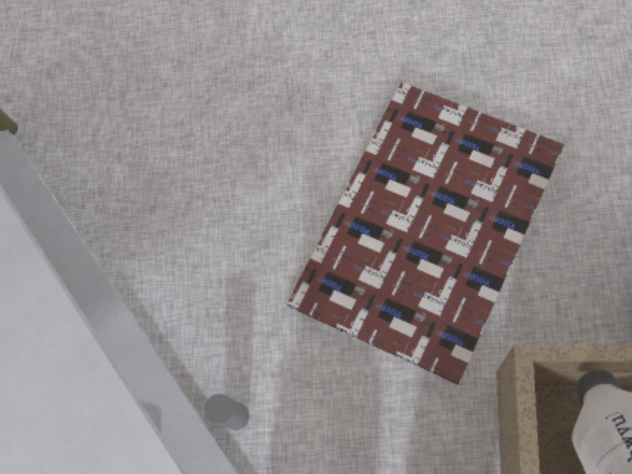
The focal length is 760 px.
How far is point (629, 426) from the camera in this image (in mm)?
447

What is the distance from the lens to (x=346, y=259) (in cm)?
66.9

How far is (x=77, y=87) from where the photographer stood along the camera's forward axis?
77.3cm

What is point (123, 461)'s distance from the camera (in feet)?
1.532

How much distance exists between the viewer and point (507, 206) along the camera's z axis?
666 mm

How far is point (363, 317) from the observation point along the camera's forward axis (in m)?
0.650

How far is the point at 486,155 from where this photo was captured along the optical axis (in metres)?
0.685
